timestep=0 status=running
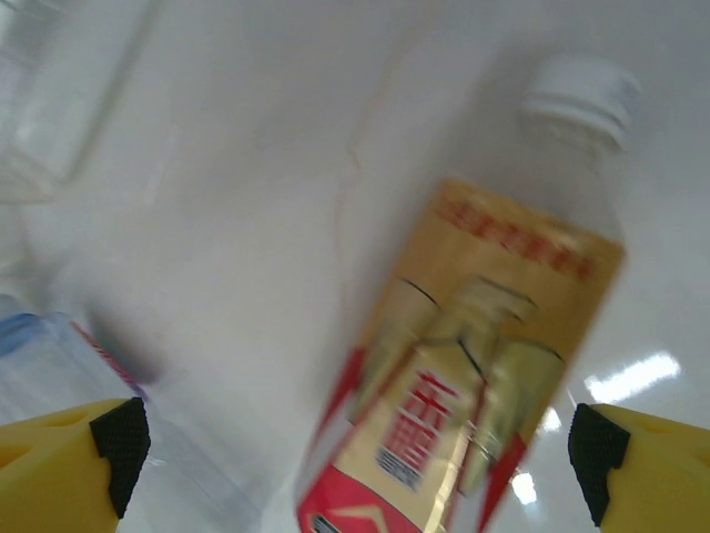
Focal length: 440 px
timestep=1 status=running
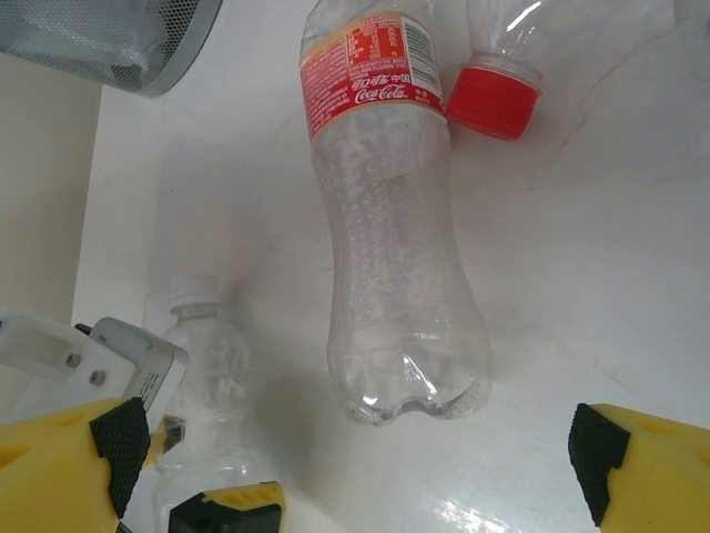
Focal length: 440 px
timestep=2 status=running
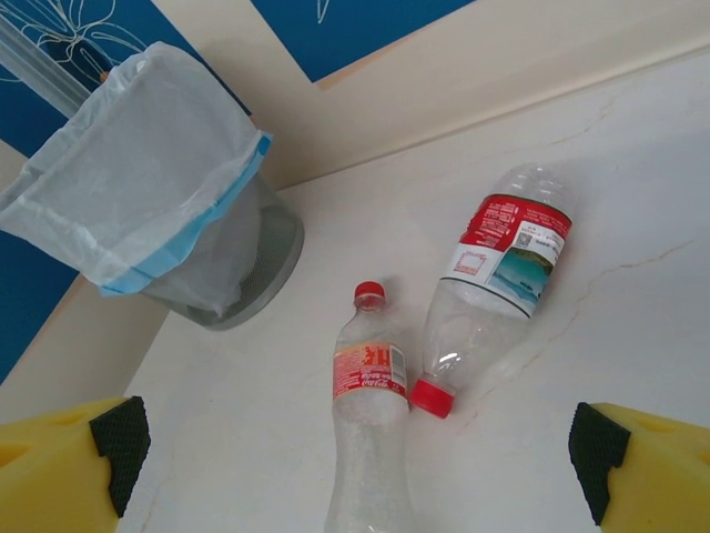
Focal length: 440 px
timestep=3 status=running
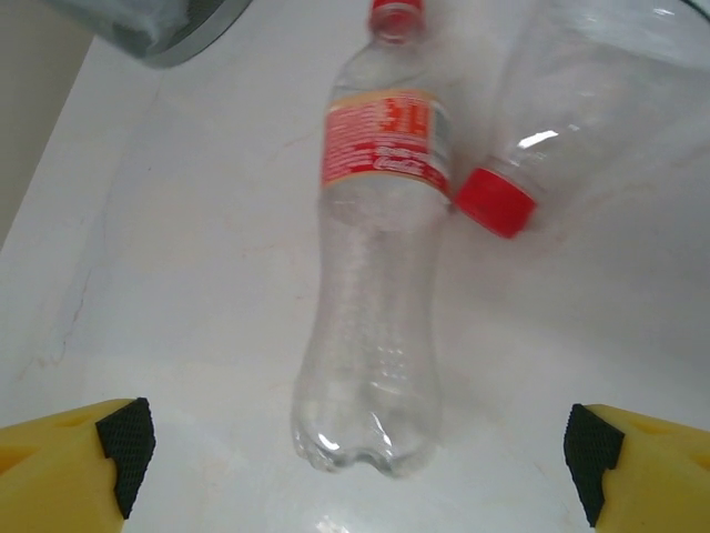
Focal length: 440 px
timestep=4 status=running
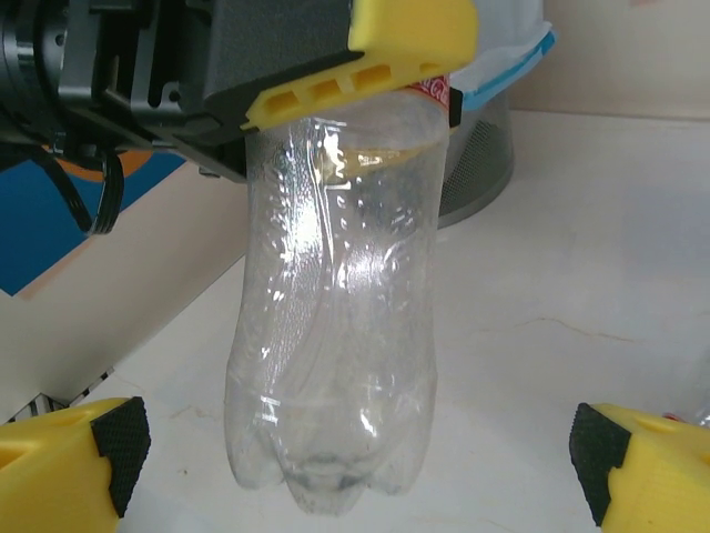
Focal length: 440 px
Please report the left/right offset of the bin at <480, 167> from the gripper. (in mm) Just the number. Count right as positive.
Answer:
+137
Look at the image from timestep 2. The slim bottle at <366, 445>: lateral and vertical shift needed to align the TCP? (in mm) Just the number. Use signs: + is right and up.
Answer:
[+7, -185]
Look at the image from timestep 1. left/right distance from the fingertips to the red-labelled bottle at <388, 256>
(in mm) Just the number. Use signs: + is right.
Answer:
+11
